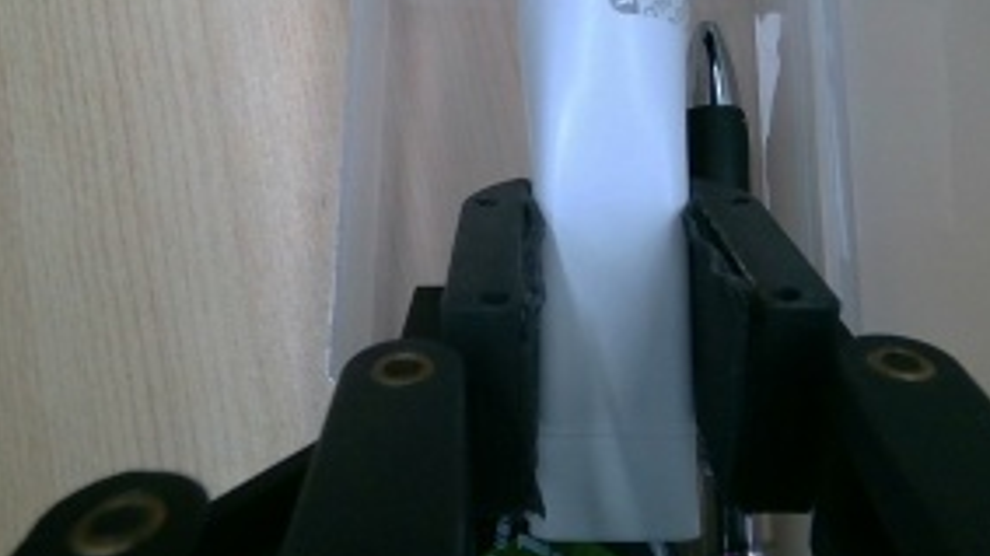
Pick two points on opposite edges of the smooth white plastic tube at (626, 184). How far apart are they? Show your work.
Physical size: about 1.9 cm
Edges: (536, 186), (687, 184)
Size in pixels = sqrt((687 - 536)^2 + (186 - 184)^2) = 151 px
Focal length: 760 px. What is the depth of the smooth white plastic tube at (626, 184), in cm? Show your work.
Depth = focal length * physical size / size in pixels = 760 * 1.9 / 151 = 9.6 cm
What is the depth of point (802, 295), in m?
0.07
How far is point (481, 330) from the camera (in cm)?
7.4
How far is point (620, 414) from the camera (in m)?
0.09
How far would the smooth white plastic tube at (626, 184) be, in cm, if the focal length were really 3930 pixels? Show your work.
Depth = focal length * physical size / size in pixels = 3930 * 1.9 / 151 = 49.5 cm
